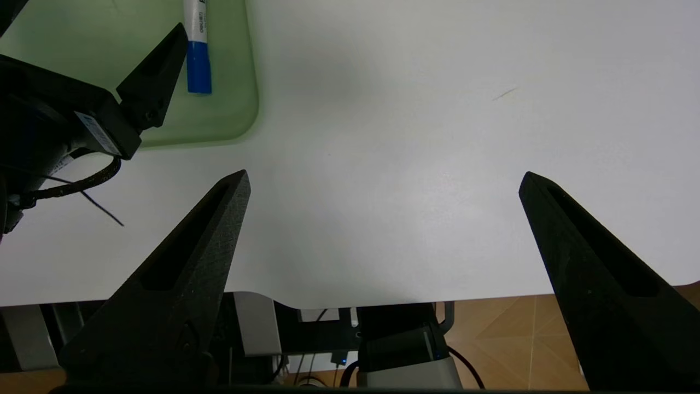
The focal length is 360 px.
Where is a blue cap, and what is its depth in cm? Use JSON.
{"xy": [198, 56], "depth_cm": 27.2}
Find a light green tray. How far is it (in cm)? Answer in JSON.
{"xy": [86, 39], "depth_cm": 28.3}
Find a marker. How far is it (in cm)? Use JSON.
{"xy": [193, 19], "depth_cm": 26.4}
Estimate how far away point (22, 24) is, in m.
0.281
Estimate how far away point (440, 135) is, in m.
0.302
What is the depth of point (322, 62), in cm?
28.7
